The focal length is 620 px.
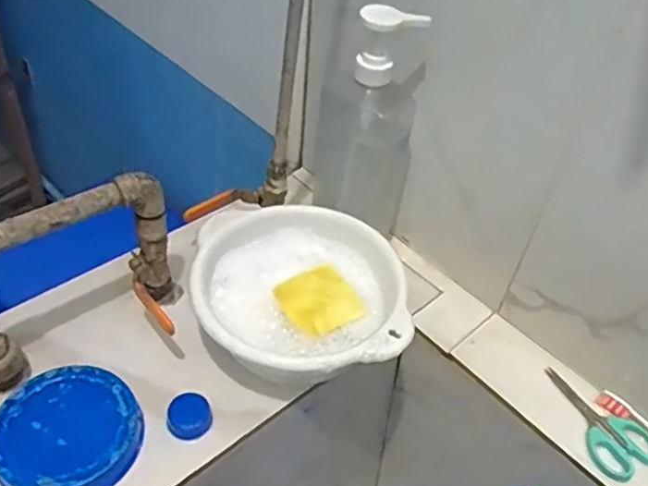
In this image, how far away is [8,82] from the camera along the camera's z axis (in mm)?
1666

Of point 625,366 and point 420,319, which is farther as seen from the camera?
point 420,319

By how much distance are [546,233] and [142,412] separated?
0.412 metres

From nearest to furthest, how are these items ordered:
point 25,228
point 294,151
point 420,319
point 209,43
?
point 25,228, point 420,319, point 294,151, point 209,43

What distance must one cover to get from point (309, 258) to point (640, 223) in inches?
12.51

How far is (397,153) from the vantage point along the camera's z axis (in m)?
0.646

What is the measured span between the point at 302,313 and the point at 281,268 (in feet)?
0.216

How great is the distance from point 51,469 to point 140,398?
9.7cm

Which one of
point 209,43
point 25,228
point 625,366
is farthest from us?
point 209,43

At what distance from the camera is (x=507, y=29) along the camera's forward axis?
56.5 cm

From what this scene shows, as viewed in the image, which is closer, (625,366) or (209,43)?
(625,366)

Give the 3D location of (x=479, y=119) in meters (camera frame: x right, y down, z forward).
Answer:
(0.151, -0.120, 0.610)

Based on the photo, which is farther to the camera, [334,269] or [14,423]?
[334,269]

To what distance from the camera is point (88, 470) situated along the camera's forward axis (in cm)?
50.7

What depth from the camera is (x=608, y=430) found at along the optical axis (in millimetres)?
588

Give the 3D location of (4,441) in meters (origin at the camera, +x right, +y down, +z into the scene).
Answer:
(-0.269, 0.167, 0.521)

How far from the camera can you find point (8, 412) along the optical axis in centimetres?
53.8

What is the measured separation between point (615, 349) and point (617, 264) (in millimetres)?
111

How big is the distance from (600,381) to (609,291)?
11.0cm

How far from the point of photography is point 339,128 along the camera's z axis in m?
0.670

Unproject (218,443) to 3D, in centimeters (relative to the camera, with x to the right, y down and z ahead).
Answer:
(-9.5, 18.2, 55.9)

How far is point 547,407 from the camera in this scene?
614mm

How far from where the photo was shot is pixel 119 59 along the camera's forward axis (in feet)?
5.340
